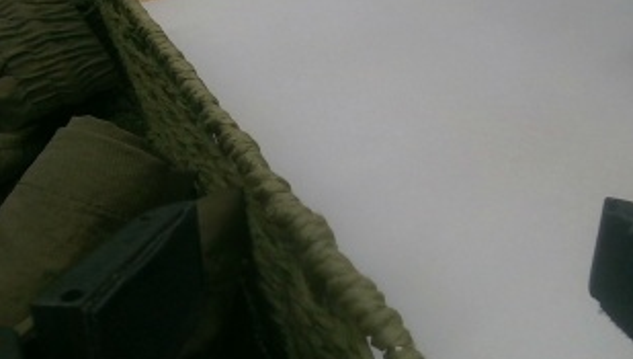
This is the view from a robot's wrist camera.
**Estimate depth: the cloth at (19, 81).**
231 mm

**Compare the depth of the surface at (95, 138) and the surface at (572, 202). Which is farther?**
the surface at (572, 202)

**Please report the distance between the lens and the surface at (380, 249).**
228 mm

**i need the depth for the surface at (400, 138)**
289 mm

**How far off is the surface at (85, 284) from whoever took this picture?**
65 mm

